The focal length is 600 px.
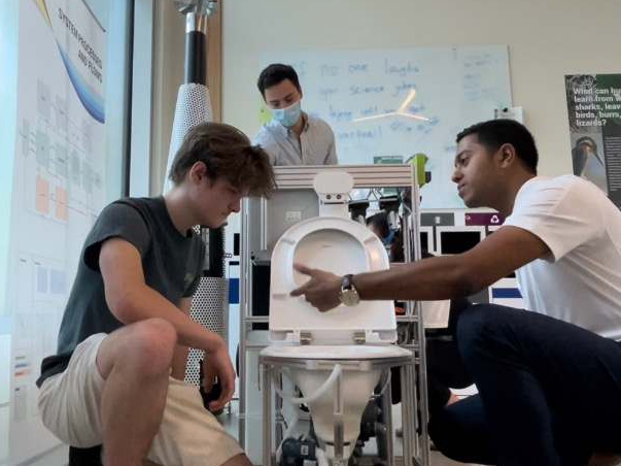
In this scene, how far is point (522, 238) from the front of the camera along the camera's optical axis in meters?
1.37

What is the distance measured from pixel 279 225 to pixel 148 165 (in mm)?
1776

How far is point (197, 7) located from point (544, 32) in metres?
2.44

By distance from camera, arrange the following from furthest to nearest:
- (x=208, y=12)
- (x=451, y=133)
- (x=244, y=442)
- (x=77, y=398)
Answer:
(x=451, y=133)
(x=208, y=12)
(x=244, y=442)
(x=77, y=398)

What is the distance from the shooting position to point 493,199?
5.49 ft

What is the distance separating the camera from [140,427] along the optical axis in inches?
50.7

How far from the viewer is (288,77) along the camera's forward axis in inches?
100

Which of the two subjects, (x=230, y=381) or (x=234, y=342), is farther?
(x=234, y=342)

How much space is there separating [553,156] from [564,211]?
9.91ft

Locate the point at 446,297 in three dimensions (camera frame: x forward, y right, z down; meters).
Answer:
(1.38, 0.31, 0.15)

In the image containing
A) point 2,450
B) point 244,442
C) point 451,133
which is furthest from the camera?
point 451,133

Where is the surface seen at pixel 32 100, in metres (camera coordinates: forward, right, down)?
(1.93, -0.91, -0.43)

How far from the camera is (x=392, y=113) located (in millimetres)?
4146

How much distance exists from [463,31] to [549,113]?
32.6 inches

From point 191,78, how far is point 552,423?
268 centimetres

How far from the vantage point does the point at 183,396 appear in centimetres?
159

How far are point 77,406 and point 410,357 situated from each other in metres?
0.80

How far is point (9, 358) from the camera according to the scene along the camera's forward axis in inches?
73.1

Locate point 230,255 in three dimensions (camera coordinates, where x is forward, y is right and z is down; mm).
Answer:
(3140, -426, 116)

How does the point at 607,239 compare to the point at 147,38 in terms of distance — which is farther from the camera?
the point at 147,38

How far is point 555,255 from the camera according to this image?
138 centimetres

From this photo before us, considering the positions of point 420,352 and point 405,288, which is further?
point 420,352

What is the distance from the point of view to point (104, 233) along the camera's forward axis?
1.36 meters
